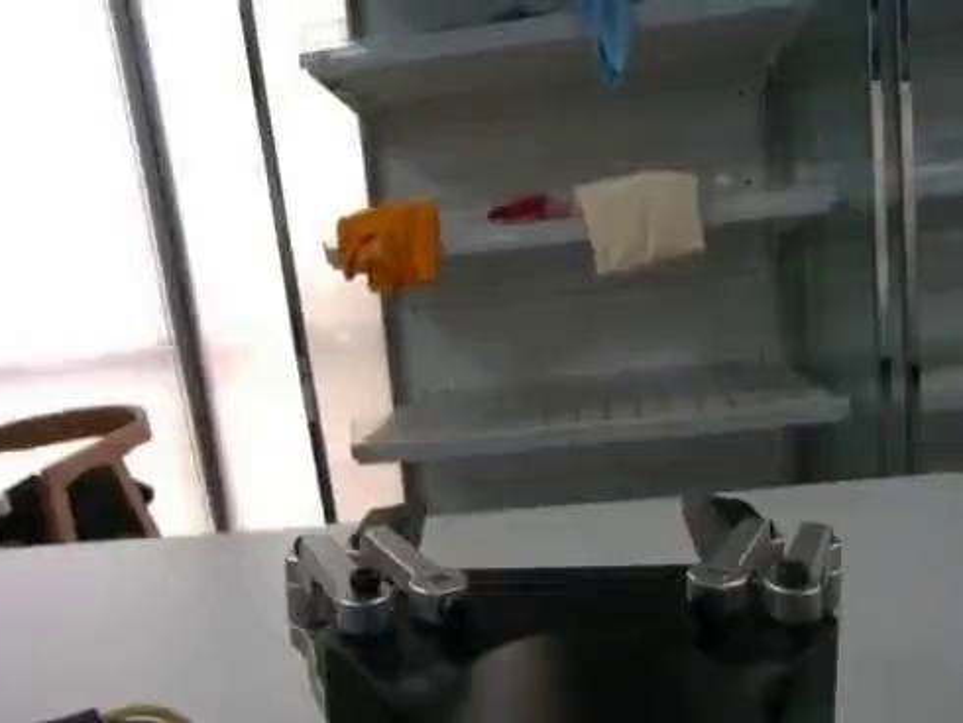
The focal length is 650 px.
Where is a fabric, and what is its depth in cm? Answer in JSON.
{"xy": [641, 209], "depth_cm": 110.3}
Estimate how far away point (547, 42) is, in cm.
113.4
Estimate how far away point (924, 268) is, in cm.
140.5
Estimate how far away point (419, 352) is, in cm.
156.0
